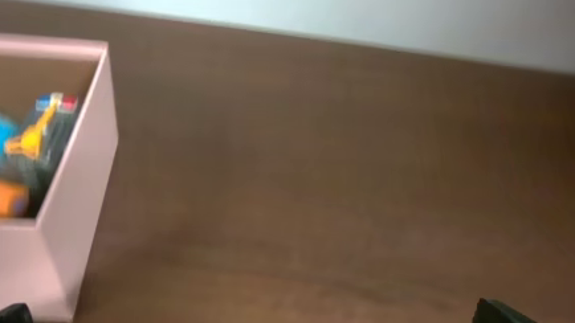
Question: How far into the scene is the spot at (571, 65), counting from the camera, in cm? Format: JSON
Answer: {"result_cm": 69.7}

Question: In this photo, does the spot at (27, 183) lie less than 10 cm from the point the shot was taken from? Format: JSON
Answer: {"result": false}

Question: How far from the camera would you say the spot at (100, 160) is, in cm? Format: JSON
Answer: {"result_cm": 33.3}

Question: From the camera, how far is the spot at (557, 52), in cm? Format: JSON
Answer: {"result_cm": 68.1}

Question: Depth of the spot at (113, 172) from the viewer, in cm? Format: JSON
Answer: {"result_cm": 37.8}

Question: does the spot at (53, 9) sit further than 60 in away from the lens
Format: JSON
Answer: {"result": false}

